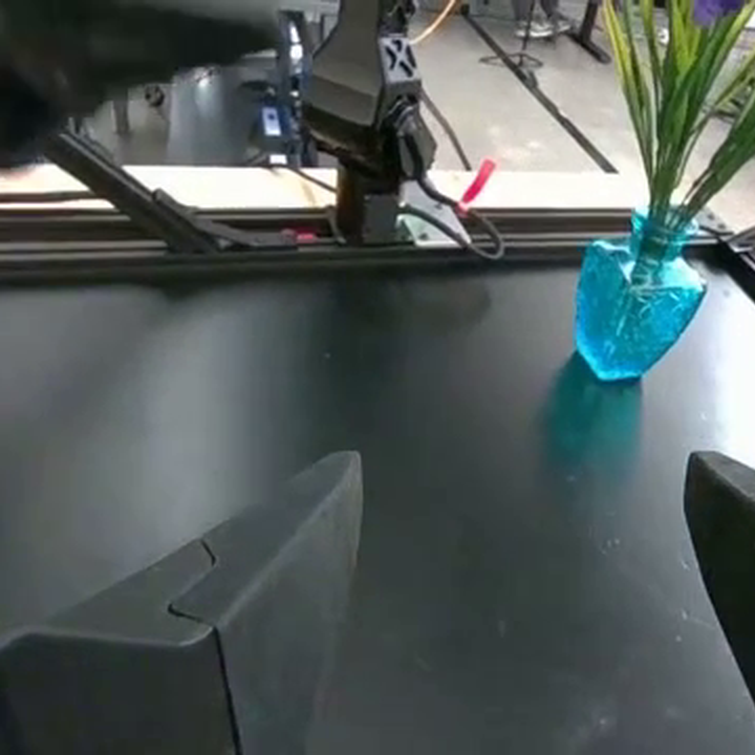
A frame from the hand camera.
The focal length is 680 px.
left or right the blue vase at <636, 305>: right
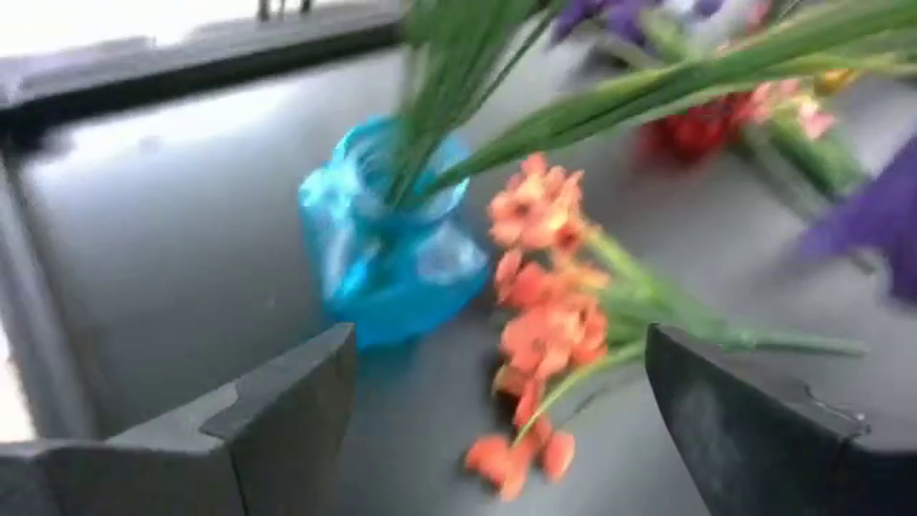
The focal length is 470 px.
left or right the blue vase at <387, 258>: left
